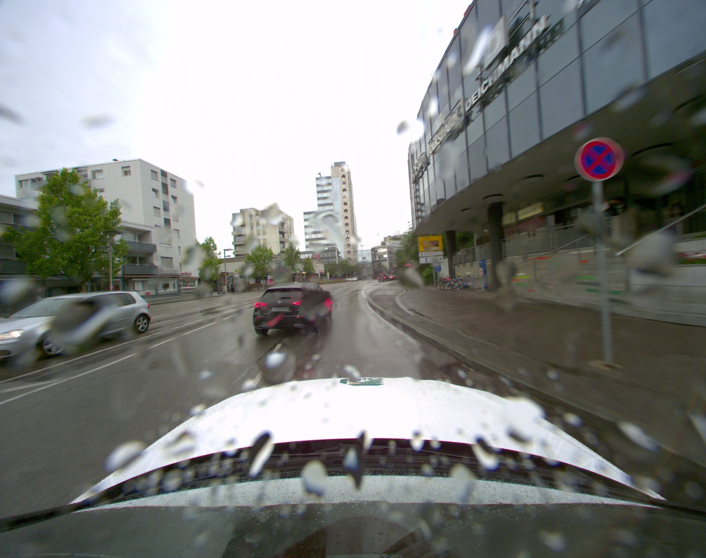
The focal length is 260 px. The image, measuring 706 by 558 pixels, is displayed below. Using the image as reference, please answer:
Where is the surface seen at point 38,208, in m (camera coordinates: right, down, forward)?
(-27.50, -5.89, 22.77)

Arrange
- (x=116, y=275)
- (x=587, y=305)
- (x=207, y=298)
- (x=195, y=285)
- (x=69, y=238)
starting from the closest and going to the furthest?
1. (x=587, y=305)
2. (x=69, y=238)
3. (x=116, y=275)
4. (x=207, y=298)
5. (x=195, y=285)

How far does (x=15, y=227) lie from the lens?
21.0 meters

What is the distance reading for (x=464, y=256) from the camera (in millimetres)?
20219

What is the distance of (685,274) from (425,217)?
42.7ft

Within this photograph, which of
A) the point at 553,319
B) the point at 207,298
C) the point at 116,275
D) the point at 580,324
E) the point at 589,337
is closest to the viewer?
the point at 589,337

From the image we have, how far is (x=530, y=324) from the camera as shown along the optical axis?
6230 mm

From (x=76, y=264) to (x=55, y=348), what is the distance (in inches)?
838

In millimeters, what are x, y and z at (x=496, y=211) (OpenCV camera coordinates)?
(7821, -3657, 14910)

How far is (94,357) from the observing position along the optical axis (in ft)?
20.2

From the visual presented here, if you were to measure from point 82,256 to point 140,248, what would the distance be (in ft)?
38.2

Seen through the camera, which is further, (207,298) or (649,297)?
(207,298)

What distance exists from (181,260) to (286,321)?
155 feet

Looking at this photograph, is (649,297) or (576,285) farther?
(576,285)

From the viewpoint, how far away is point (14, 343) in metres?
5.72

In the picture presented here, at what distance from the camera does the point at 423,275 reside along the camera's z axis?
3236 centimetres

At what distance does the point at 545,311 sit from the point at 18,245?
108 feet

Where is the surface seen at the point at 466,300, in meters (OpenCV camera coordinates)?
(4.80, 1.03, 11.73)

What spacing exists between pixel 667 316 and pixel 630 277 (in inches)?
67.9

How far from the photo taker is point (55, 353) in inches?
249

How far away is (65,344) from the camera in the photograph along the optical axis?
6610 mm

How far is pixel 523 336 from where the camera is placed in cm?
549

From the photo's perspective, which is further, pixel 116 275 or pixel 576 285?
pixel 116 275
